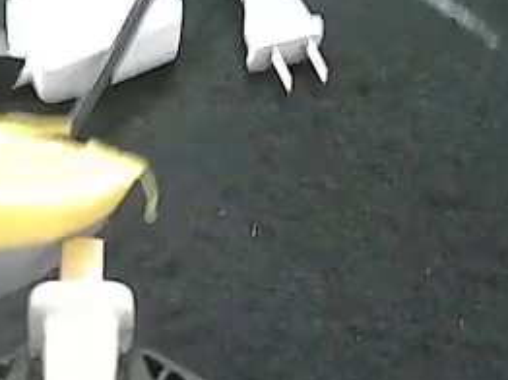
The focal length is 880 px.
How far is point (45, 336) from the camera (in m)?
0.124
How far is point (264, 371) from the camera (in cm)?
23.1
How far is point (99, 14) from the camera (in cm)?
25.9
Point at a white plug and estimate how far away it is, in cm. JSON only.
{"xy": [282, 33], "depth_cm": 27.3}
